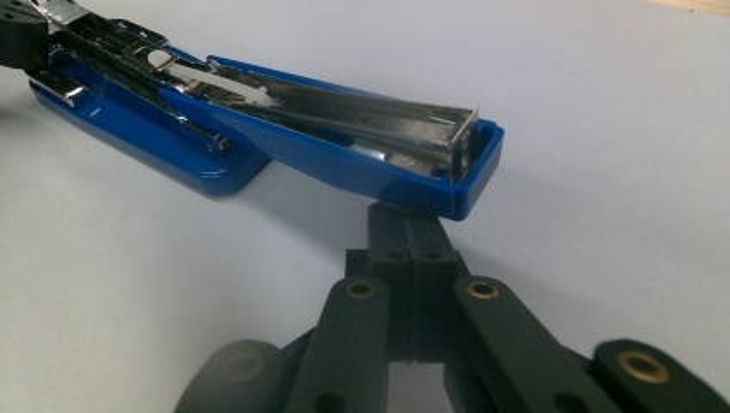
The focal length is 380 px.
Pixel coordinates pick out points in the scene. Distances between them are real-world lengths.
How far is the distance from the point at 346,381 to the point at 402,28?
0.197 metres

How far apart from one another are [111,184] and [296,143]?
10.3 centimetres

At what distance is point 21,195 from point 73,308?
0.063 metres

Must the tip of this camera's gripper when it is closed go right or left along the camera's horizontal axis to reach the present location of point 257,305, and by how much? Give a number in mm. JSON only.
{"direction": "left", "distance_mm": 42}

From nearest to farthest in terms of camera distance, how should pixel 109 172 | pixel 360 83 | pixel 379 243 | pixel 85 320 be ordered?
pixel 379 243 → pixel 85 320 → pixel 109 172 → pixel 360 83

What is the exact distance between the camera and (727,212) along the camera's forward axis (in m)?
0.128

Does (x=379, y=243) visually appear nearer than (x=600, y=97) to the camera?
Yes

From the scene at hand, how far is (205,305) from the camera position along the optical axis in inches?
4.60

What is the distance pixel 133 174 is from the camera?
14.9 centimetres

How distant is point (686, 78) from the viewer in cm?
17.0

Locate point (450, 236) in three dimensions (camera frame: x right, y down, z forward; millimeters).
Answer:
(29, 11, 128)

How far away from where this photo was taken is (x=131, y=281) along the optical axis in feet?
0.402

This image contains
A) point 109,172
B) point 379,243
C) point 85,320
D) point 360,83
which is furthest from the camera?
point 360,83

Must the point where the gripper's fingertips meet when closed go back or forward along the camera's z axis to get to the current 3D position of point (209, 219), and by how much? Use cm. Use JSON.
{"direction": "forward", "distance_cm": 2.3}

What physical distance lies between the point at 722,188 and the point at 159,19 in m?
0.286

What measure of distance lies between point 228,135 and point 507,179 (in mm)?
102

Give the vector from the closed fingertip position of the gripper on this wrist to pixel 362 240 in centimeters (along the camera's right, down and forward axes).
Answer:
(-0.9, 0.5, 1.5)

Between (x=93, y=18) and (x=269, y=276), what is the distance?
13.8 centimetres

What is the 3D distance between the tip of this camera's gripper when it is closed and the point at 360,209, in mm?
25

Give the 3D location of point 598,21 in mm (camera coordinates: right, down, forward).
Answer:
(126, -99, 200)

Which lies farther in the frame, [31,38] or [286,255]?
[31,38]

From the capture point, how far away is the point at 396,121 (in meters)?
0.088

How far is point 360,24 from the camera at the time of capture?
20.7cm

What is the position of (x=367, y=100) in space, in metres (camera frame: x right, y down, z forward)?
(0.001, -0.026, 0.091)

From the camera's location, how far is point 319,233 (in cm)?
13.0

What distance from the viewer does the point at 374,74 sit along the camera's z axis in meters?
0.181

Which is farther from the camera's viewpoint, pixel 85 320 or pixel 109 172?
pixel 109 172
